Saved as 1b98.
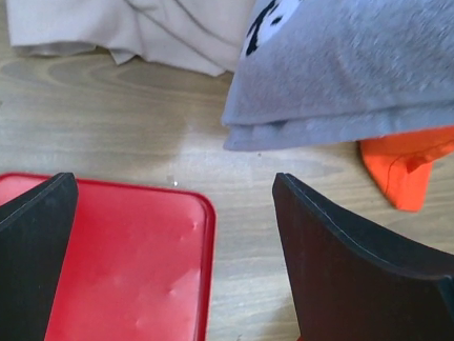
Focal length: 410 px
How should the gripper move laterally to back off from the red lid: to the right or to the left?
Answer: right
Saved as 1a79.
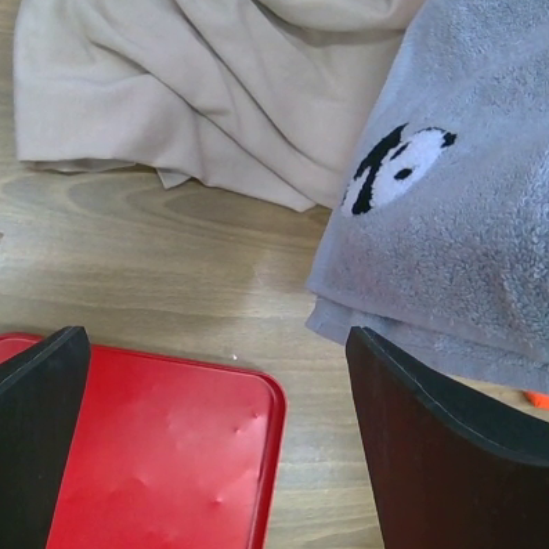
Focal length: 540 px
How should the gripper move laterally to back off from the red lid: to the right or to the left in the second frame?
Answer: right
